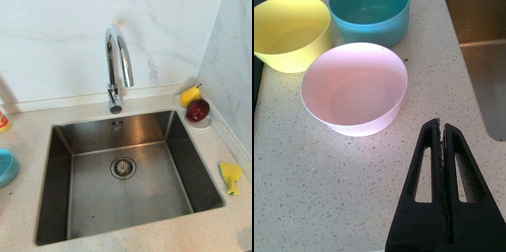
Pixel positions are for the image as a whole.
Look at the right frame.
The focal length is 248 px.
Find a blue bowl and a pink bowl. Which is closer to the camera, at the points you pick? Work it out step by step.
Blue bowl: at (368, 17), depth ≈ 37.1 cm
Pink bowl: at (354, 88), depth ≈ 31.2 cm
Compare the depths: 31.2 < 37.1
Closer to the camera: pink bowl
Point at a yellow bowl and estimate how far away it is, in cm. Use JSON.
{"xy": [285, 33], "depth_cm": 36.4}
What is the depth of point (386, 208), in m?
0.256
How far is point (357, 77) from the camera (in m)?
0.317
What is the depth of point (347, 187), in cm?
26.7
